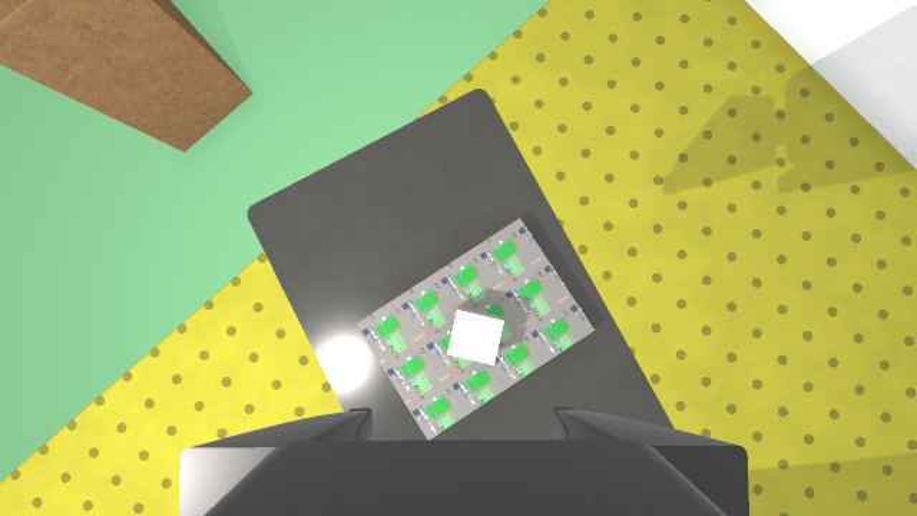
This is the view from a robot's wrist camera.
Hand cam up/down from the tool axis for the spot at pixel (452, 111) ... up
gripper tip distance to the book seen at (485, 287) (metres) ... 0.313
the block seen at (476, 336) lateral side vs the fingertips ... right
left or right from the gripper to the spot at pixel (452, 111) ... left
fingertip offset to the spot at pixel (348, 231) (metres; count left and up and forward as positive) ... 0.145, 0.107, 0.344
